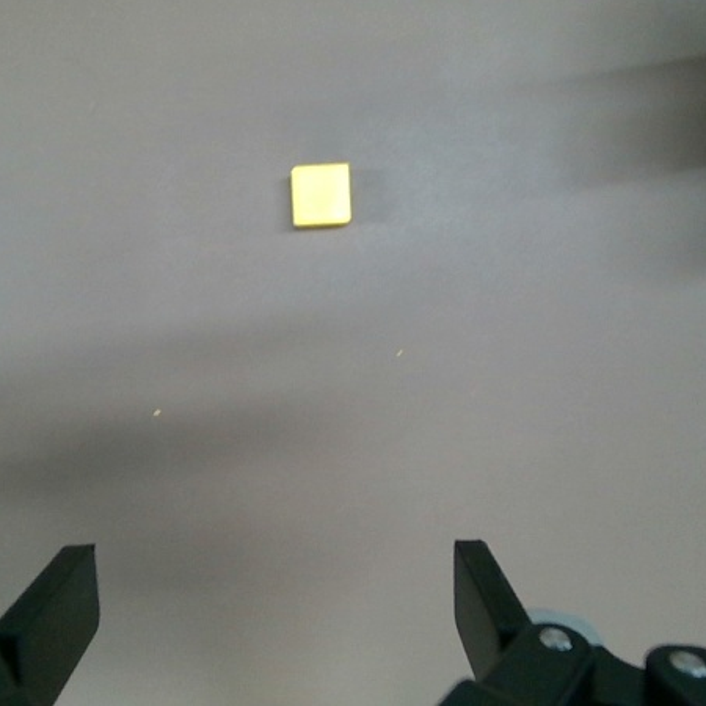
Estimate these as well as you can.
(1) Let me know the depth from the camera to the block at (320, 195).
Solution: 51.8 cm
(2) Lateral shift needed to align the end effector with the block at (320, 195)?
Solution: right: 1.8 cm
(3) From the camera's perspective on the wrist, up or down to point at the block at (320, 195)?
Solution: up
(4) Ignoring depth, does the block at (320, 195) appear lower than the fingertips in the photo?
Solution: no
